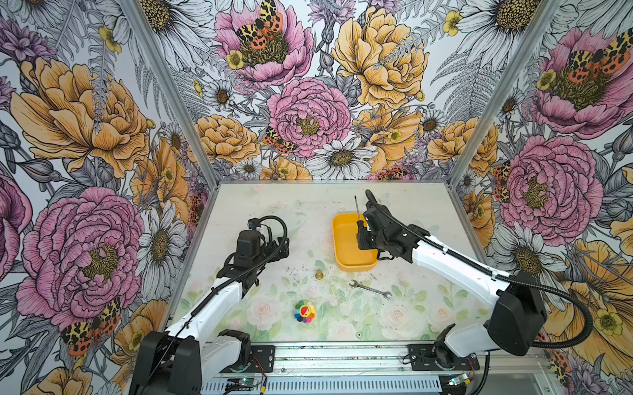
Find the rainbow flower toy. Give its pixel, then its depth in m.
(305, 310), 0.834 m
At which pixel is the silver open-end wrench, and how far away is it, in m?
(355, 284), 0.903 m
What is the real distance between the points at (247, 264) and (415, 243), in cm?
42.7
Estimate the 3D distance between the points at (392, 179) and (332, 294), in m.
0.686
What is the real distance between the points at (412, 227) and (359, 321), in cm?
41.0
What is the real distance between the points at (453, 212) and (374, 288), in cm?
54.7
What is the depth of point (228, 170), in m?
1.230
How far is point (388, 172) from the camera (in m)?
1.250
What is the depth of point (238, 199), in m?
1.167
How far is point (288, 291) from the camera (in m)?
0.893
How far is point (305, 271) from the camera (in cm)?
94.0
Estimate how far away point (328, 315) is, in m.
0.839
